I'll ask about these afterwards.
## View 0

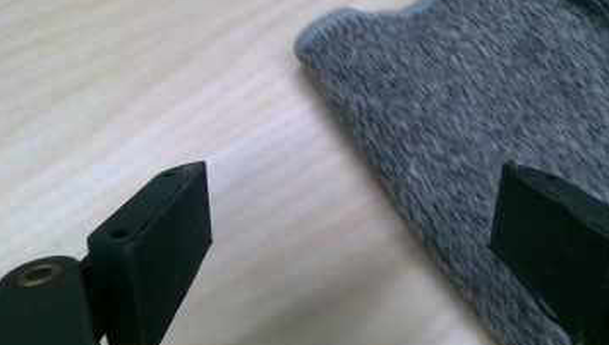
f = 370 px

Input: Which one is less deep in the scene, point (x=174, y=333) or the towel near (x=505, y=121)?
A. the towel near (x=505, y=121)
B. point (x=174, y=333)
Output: B
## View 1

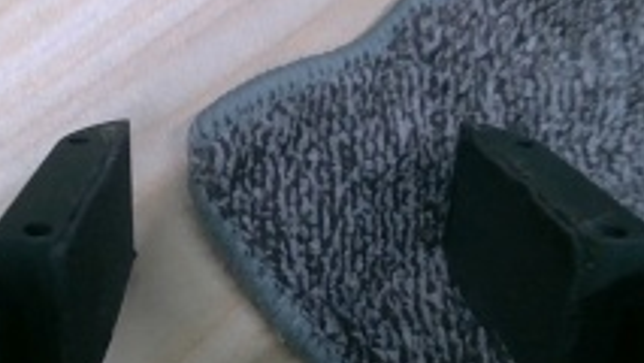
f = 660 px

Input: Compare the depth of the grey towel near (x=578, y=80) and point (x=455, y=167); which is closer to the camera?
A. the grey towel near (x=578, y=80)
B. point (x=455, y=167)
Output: B
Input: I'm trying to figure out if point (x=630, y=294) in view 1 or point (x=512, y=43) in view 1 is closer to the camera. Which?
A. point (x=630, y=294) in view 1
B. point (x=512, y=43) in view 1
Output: A
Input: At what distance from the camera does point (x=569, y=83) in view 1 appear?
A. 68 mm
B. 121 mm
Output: B
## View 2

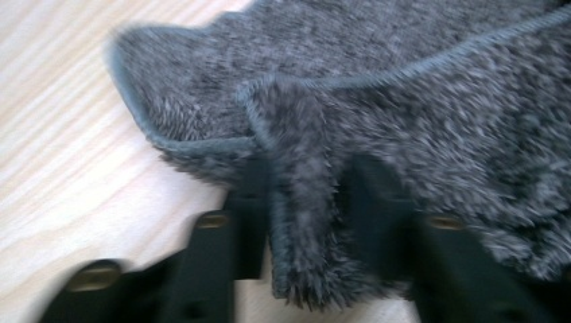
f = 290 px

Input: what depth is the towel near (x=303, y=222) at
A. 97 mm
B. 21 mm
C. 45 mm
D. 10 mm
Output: A
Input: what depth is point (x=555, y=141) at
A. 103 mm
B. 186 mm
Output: A
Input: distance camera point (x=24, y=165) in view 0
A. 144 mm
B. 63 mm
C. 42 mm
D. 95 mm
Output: A
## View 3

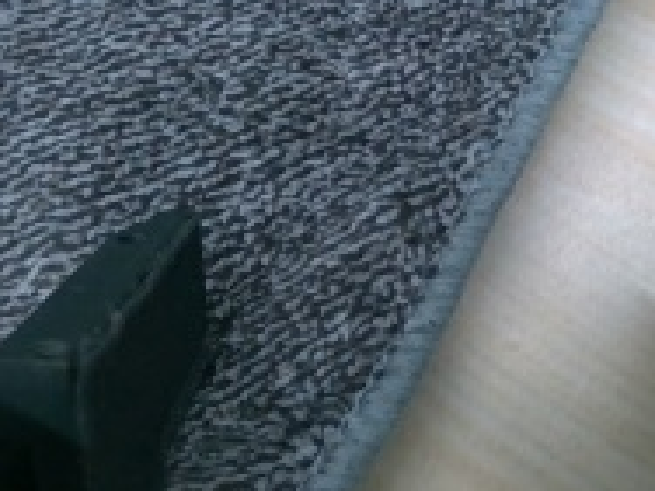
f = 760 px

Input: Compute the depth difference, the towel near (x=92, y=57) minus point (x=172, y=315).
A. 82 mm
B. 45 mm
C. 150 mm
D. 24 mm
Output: D
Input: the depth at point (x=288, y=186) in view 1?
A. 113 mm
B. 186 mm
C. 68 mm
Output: A
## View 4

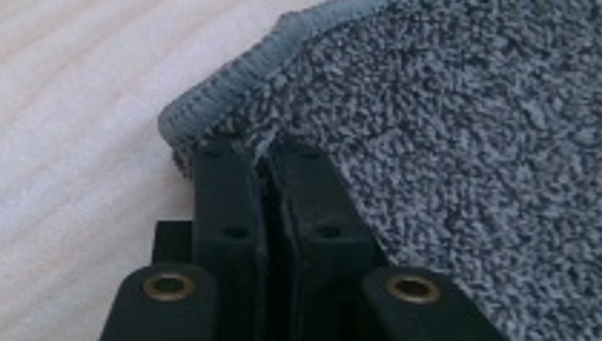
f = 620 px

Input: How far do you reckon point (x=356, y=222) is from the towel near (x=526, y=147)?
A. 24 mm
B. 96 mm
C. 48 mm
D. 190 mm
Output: C
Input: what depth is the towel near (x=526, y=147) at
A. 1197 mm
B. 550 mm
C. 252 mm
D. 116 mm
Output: D
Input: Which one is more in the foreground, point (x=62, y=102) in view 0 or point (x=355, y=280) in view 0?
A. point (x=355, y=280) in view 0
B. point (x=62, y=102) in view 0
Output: A
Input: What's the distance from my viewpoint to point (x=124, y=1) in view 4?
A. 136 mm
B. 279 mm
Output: A
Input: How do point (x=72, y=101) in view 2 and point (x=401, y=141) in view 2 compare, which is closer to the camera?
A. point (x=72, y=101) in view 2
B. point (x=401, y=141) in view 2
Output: B
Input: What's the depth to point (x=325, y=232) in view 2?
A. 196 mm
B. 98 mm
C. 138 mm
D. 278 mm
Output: B
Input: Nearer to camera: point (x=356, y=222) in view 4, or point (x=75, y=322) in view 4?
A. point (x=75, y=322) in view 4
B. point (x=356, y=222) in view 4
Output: B
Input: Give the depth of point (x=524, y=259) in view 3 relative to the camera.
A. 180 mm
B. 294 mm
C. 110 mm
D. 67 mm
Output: C
